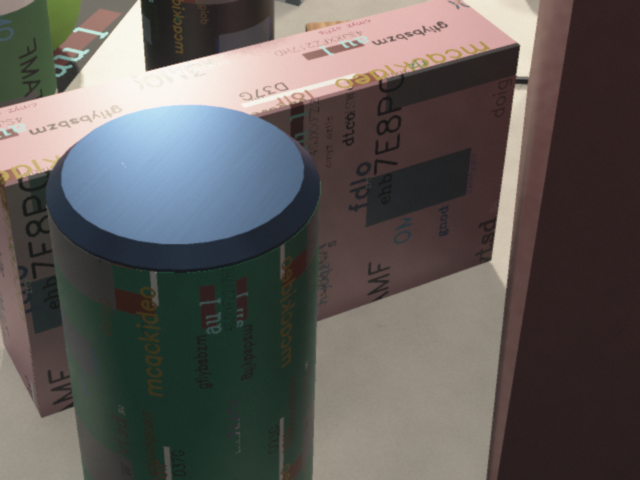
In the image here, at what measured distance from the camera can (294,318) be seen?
313mm

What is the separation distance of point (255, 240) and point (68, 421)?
14.7cm

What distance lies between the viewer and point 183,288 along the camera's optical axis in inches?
11.37

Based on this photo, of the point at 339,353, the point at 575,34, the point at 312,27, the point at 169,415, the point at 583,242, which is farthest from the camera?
the point at 312,27

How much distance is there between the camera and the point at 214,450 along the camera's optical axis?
1.060 feet

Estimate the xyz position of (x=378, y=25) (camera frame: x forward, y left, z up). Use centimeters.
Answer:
(42.7, -1.9, 7.1)

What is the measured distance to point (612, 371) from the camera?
0.266m

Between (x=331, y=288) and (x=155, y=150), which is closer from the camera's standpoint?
(x=155, y=150)

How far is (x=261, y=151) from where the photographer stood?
1.034 feet

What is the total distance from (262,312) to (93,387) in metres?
0.051

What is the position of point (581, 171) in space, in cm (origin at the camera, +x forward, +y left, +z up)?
(23.8, -4.8, 1.3)

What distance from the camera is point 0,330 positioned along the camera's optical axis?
44.2 cm

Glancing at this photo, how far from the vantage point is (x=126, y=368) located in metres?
0.308

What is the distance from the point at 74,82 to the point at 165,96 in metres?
0.193

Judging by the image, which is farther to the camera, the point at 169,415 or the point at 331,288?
the point at 331,288

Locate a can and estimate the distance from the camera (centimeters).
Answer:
(189, 295), 29.0 centimeters

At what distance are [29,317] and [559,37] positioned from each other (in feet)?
0.636

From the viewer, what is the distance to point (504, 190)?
0.513 m
